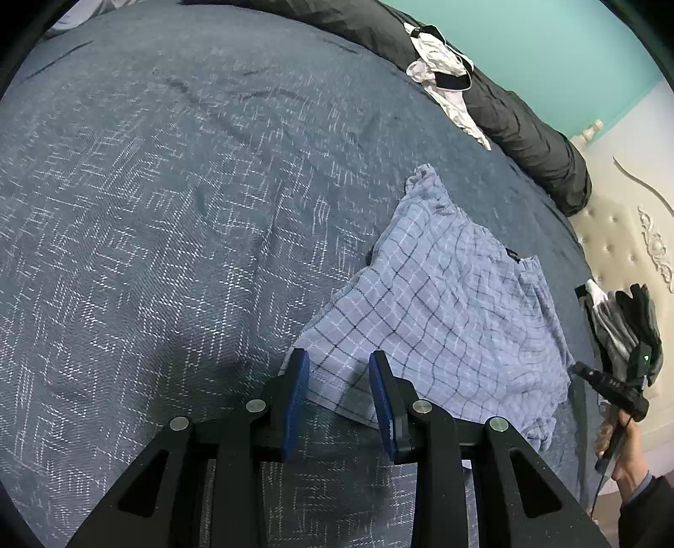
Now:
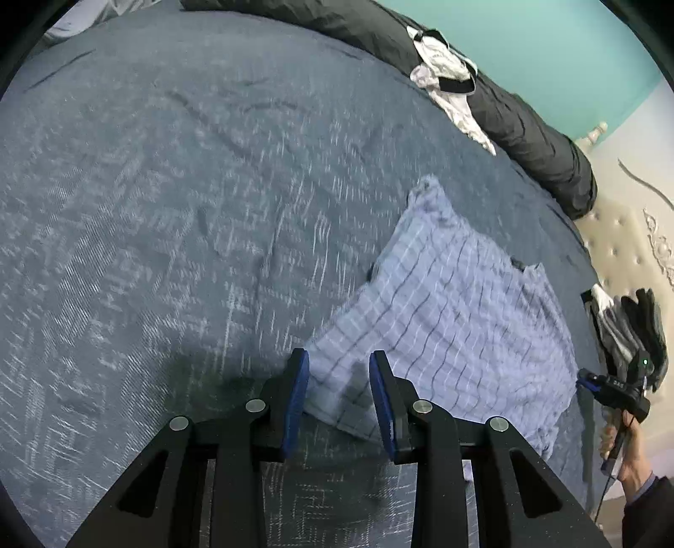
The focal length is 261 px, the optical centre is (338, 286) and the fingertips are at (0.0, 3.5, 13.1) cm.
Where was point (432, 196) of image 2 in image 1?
[429, 184]
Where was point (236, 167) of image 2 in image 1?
[235, 150]
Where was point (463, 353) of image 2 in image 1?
[462, 339]
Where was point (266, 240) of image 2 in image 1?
[265, 221]
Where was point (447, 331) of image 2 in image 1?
[446, 316]
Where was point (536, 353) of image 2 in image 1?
[533, 343]
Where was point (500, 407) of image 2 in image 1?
[499, 395]
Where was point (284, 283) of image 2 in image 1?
[283, 264]
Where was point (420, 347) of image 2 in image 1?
[420, 331]
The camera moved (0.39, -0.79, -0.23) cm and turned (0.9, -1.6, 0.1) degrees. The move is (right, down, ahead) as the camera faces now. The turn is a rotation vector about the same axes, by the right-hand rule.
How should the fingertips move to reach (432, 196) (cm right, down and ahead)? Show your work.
Same point in image 1: (429, 184)
Lens distortion: too large to triangulate
Estimated depth ≈ 22.9 cm
Right of the camera ≈ 9.1 cm
Down from the camera ≈ -8.6 cm
Offset = (right, down, depth) − fingertips = (9.1, -8.6, 22.9) − (0.0, 3.5, 13.1) = (9.1, -12.1, 9.8) cm
Between the fingers? no
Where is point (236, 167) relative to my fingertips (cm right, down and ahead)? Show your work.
Same point in image 1: (235, 150)
Lens distortion: too large to triangulate
Estimated depth ≈ 14.8 cm
Right of the camera ≈ -6.7 cm
Down from the camera ≈ -7.8 cm
Offset = (right, down, depth) − fingertips = (-6.7, -7.8, 14.8) − (0.0, 3.5, 13.1) = (-6.7, -11.3, 1.7) cm
Between the fingers? no
